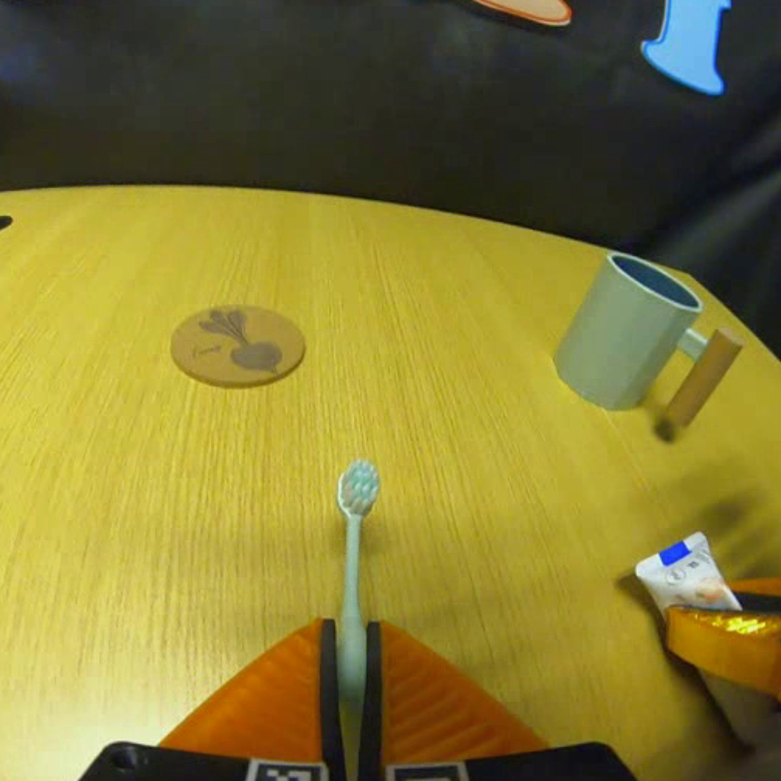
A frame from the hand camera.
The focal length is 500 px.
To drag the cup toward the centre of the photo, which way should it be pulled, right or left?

Left

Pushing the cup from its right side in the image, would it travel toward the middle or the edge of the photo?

The middle

